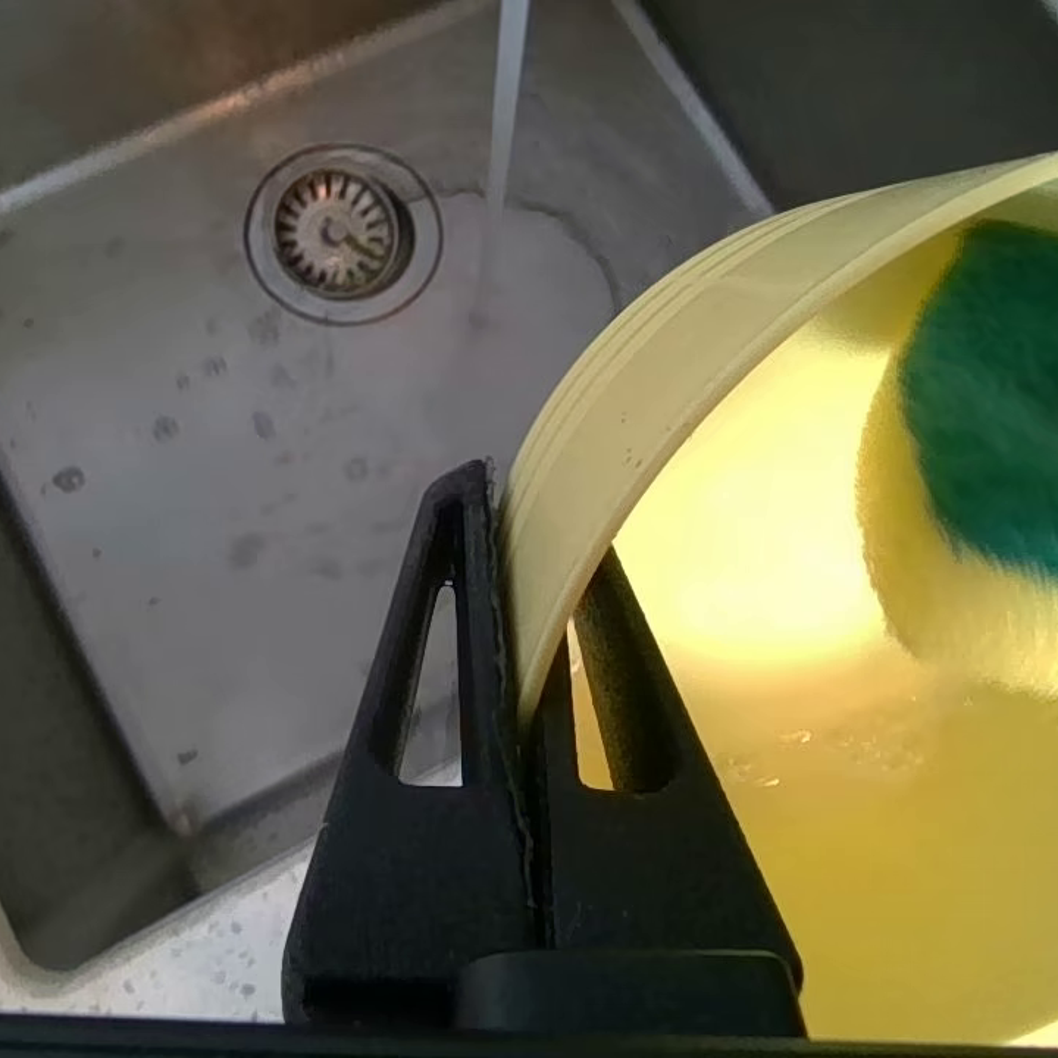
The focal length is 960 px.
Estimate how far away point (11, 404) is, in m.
0.537
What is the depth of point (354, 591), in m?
0.521
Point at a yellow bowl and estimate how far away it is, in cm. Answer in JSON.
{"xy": [1008, 839], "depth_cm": 17.0}
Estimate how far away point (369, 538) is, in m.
0.528
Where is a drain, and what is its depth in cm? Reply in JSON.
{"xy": [343, 232], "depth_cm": 56.8}
